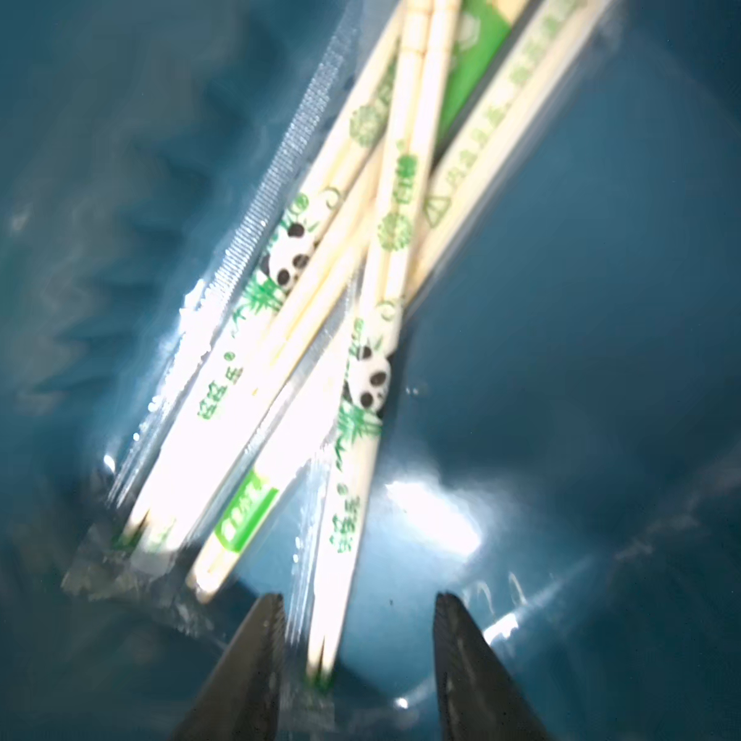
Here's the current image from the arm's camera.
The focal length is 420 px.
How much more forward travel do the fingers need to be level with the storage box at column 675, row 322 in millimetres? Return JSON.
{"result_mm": 27}
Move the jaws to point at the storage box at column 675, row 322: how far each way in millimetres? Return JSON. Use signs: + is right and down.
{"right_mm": 71, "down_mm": -55}
